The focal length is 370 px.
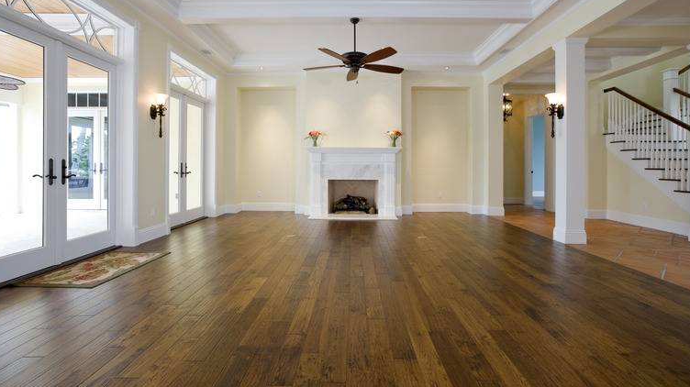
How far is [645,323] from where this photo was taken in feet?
7.85

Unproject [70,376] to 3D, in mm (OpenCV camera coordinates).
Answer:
(-1298, 865, 1786)

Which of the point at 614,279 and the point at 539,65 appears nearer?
the point at 614,279

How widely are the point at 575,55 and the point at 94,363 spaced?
237 inches

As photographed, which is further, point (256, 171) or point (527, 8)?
point (256, 171)

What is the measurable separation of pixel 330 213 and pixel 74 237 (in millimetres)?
4820

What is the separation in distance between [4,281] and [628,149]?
907 cm

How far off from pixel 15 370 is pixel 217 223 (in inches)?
202

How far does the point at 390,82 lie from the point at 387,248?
4.52 m

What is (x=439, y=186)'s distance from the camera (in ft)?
28.5

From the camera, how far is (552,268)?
3.77 metres

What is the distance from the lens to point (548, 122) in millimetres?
9060

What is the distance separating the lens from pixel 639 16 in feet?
16.0

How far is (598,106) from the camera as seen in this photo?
7.55 m

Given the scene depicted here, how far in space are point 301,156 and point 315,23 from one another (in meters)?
3.29

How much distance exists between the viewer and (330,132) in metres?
8.05

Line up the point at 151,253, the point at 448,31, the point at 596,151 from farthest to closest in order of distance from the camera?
the point at 596,151, the point at 448,31, the point at 151,253

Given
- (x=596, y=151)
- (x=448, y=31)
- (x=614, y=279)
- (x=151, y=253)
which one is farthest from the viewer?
(x=596, y=151)

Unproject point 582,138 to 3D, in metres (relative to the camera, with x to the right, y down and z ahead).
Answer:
(3.22, -0.75, 5.03)

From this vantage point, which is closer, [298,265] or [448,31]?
[298,265]

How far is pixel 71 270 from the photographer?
3.63 metres

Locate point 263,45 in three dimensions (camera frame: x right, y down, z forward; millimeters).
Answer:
(-1517, -2771, 7009)

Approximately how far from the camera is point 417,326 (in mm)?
2346
